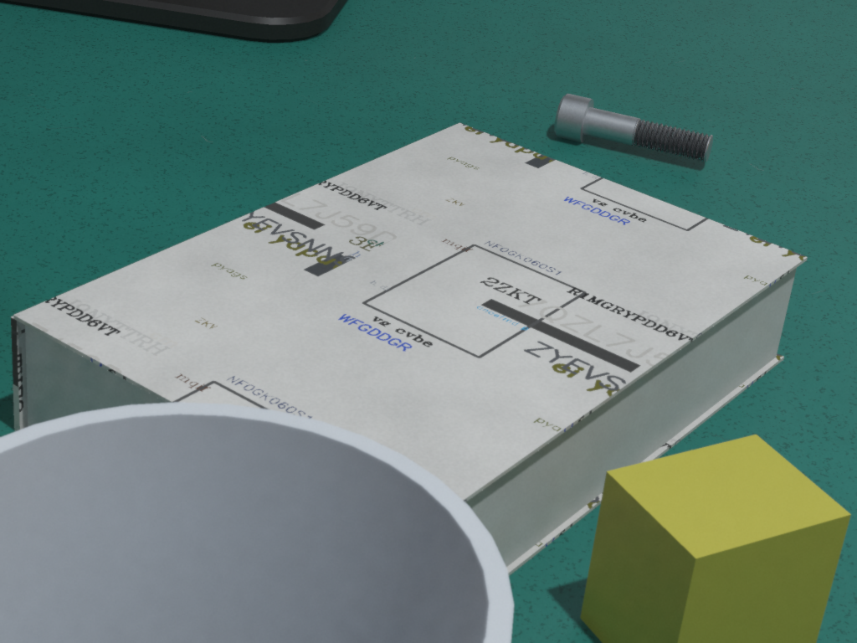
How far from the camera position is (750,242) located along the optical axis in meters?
0.451

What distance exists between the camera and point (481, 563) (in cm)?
20.6

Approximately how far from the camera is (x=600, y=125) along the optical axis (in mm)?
574

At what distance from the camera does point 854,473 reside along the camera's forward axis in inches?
16.38

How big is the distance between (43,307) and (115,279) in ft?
0.071

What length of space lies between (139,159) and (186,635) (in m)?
0.315

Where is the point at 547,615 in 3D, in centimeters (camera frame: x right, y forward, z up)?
(2.6, 35.6, -6.3)

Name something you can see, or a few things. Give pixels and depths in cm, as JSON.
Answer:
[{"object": "block", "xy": [713, 549], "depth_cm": 31.8}]

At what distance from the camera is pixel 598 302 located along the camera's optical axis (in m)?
0.413

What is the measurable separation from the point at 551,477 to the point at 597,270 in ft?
0.255

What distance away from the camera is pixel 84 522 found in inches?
9.04

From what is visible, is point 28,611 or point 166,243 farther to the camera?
point 166,243

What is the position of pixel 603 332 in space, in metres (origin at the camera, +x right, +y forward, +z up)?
(0.042, 0.400, -0.003)

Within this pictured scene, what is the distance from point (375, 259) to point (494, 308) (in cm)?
3.6

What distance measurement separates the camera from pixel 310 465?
0.754 ft

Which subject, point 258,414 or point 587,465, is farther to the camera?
point 587,465

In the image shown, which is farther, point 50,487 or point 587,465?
point 587,465

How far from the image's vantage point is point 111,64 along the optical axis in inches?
23.77
